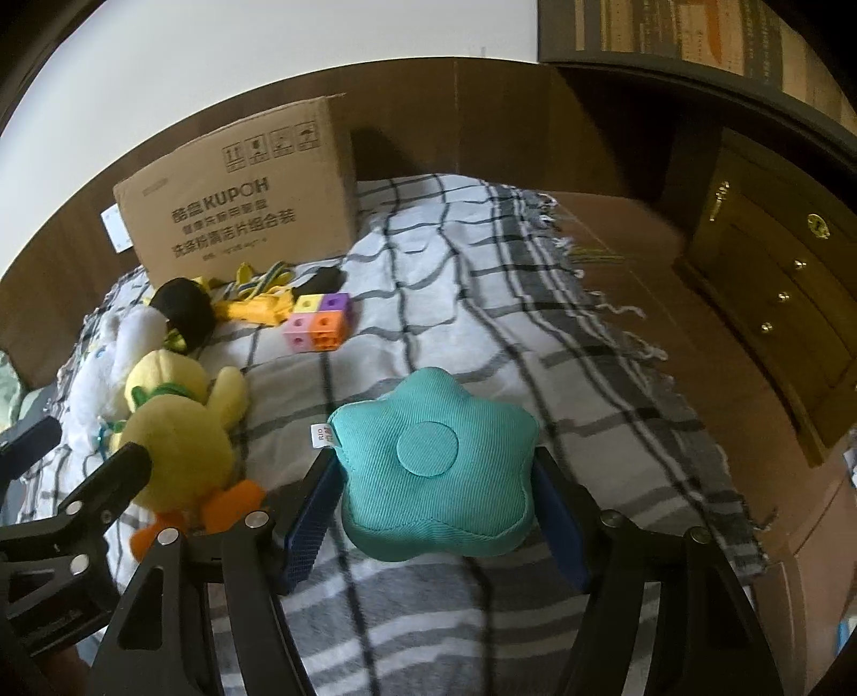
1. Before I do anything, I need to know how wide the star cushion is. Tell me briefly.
Around 0.061 m, I'd say.
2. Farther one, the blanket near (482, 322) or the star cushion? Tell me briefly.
That would be the blanket.
